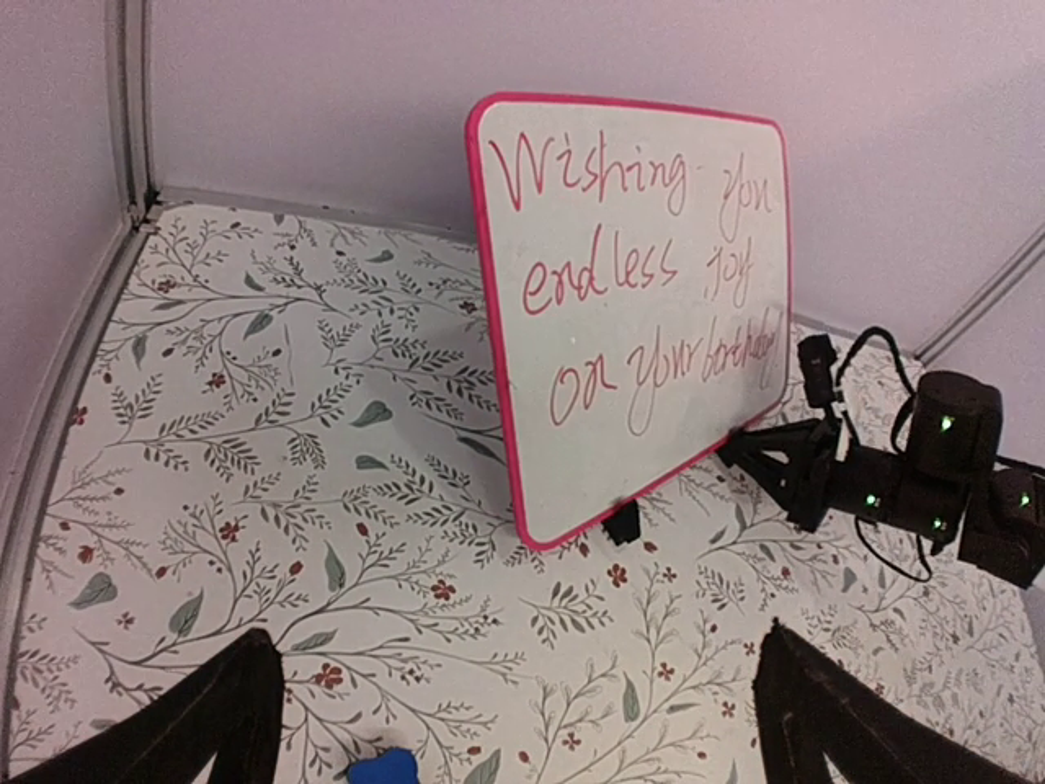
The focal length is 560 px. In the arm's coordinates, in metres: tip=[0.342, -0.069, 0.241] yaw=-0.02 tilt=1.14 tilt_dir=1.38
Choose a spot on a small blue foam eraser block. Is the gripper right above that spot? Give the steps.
Small blue foam eraser block: at (397, 758)
Going straight down, the gripper lands at: (371, 716)
Error right in the image ≈ 0.012 m
Error up in the image ≈ -0.024 m
Image right, in the arm's axes = (cos(yaw), sin(yaw)) = (cos(-0.02), sin(-0.02)) = (1.000, -0.020)
Image up, in the arm's axes = (-sin(yaw), cos(yaw)) = (0.020, 1.000)
Move = error right × image right + error up × image up = 0.012 × (1.000, -0.020) + (-0.024) × (0.020, 1.000) = (0.012, -0.024) m
Target = tip + move = (0.342, -0.069) + (0.012, -0.024) = (0.354, -0.093) m
Length of the move = √(0.012² + (-0.024)²) = 0.027 m
Lined up (within 0.02 m)? 0.027 ≥ 0.02, so no
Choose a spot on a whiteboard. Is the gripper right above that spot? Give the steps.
Whiteboard: at (632, 219)
Going straight down, the gripper lands at: (371, 716)
Error right in the image ≈ 0.102 m
Error up in the image ≈ 0.275 m
Image right, in the arm's axes = (cos(yaw), sin(yaw)) = (cos(-0.02), sin(-0.02)) = (1.000, -0.020)
Image up, in the arm's axes = (-sin(yaw), cos(yaw)) = (0.020, 1.000)
Move = error right × image right + error up × image up = 0.102 × (1.000, -0.020) + 0.275 × (0.020, 1.000) = (0.107, 0.273) m
Target = tip + move = (0.342, -0.069) + (0.107, 0.273) = (0.449, 0.204) m
Length of the move = √(0.107² + 0.273²) = 0.293 m
Lined up (within 0.02 m)? 0.293 ≥ 0.02, so no
